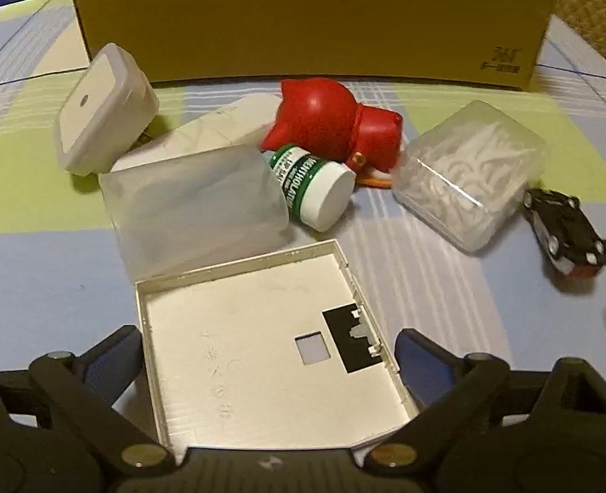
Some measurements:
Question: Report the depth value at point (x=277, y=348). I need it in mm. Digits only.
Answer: 153

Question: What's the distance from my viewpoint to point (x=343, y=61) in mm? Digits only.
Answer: 270

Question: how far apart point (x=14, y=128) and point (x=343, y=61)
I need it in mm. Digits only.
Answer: 236

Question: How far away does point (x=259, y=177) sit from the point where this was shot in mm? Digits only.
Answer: 183

